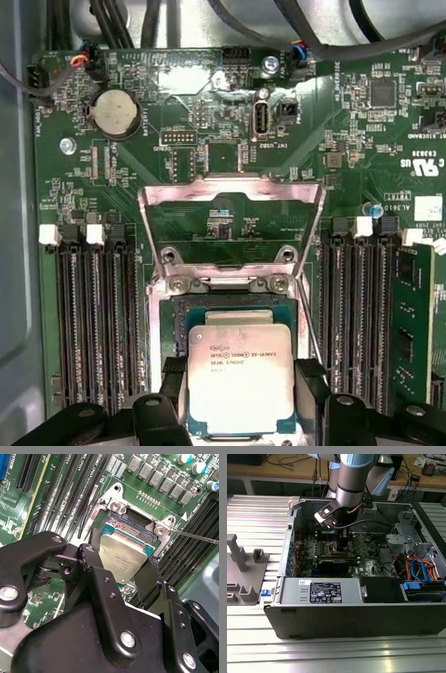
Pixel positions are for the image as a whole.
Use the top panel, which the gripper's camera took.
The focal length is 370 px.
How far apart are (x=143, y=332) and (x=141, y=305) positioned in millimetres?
13

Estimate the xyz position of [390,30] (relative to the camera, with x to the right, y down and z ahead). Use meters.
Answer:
(0.083, -0.095, 0.181)

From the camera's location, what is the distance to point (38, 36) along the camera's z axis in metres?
0.175

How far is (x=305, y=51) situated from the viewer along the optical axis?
15.4 cm

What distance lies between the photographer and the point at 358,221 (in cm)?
15.6

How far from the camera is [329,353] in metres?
0.175

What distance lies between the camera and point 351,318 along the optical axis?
6.81 inches

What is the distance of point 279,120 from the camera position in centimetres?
16.7

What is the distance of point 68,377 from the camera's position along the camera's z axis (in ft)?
0.569

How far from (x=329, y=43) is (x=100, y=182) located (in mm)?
130

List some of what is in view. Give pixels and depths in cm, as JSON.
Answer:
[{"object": "cpu cover", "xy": [232, 188], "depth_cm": 16.9}]

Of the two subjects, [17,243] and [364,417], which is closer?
[364,417]

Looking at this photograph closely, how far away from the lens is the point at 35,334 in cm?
17.0

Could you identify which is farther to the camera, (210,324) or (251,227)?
(251,227)

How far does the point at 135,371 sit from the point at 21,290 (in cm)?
6.5

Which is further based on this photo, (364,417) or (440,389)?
(440,389)

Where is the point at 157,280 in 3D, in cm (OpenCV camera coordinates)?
(-3.1, 2.7, 17.1)

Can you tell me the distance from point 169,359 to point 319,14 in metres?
0.173
